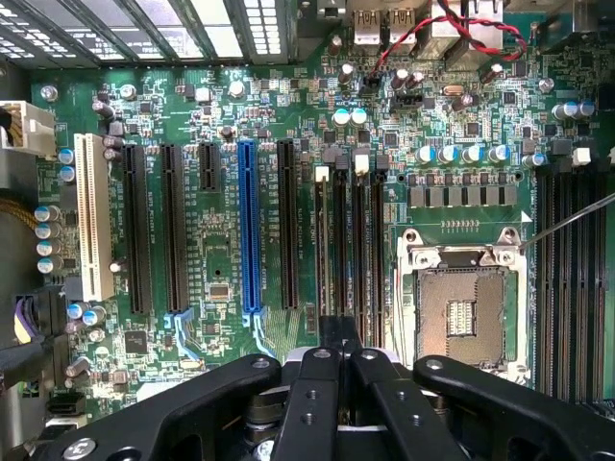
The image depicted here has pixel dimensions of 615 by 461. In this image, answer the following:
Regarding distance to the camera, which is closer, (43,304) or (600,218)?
(43,304)

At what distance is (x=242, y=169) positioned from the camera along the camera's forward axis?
0.197m

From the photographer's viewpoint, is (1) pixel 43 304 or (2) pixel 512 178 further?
(2) pixel 512 178

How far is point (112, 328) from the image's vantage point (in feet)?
0.687

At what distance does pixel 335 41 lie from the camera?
191 millimetres

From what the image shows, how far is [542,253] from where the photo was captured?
0.679 ft

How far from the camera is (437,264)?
0.685ft

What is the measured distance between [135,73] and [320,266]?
14.5cm

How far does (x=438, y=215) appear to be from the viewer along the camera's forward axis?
0.688ft

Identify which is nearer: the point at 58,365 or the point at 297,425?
the point at 297,425

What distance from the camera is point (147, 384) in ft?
0.693

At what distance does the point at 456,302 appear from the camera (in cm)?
21.1

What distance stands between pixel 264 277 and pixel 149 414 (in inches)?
5.03

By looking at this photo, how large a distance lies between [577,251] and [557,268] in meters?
0.014

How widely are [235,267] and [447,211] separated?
0.398 ft

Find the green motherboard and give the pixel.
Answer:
(241, 107)

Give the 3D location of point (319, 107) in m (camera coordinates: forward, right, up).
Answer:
(0.205, 0.007, 0.070)

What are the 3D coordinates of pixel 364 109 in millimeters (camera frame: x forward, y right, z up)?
(206, 32, 69)
